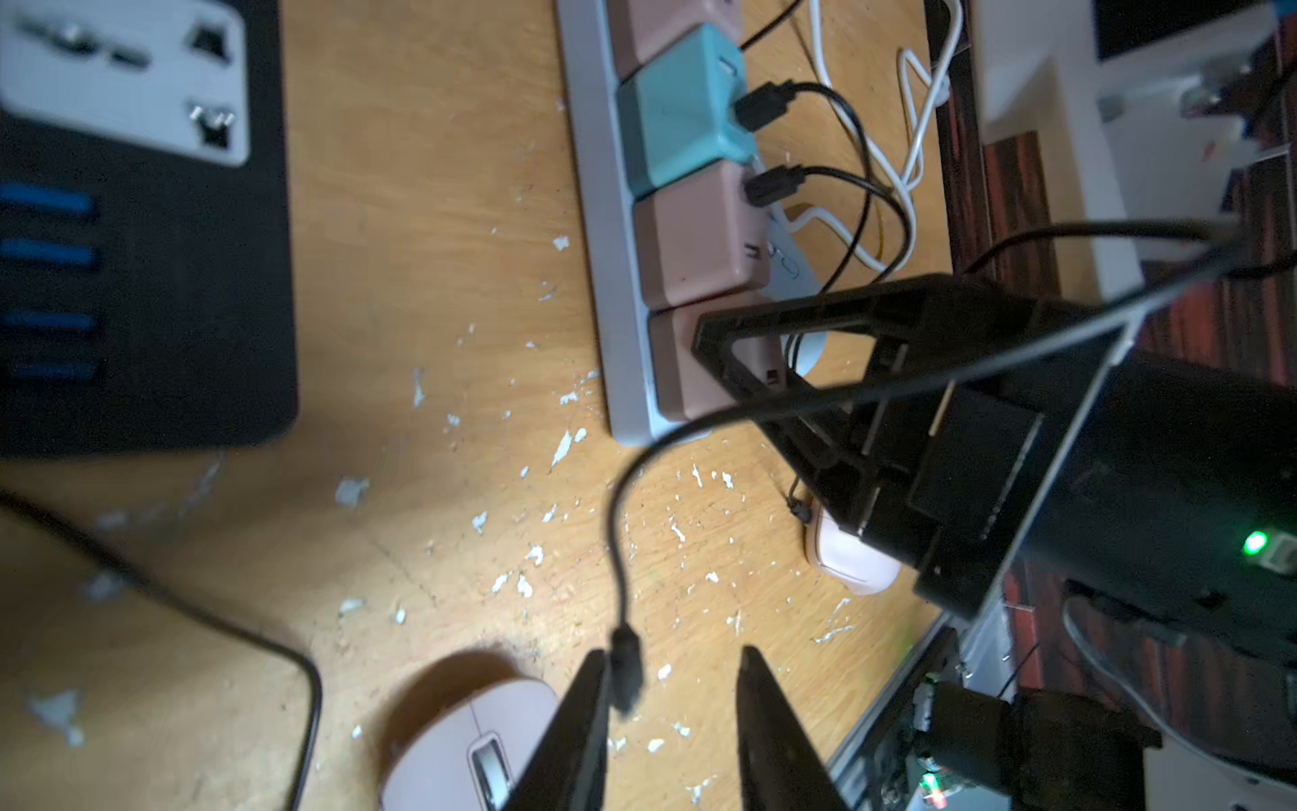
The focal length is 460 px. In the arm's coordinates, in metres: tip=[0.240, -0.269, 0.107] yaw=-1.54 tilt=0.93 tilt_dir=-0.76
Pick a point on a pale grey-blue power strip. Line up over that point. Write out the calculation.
Pale grey-blue power strip: pixel (637, 420)
Going straight down, the gripper lands at: (631, 653)
Offset right in the picture ≈ 0.055 m
Offset up in the picture ≈ 0.058 m
Picture right, in the arm's axes = (cos(yaw), sin(yaw)) = (cos(-1.54), sin(-1.54)) = (0.031, -1.000)
Picture up, in the arm's axes = (-sin(yaw), cos(yaw)) = (1.000, 0.031)
Move = offset right * picture right + offset up * picture up = 0.055 * (0.031, -1.000) + 0.058 * (1.000, 0.031) = (0.060, -0.053) m
Goal = tip + move = (0.240, -0.269) + (0.060, -0.053) = (0.300, -0.322) m
Distance to move = sqrt(0.060^2 + (-0.053)^2) = 0.080 m
Lined up already (within 0.02 m)? 0.080 >= 0.02, so no
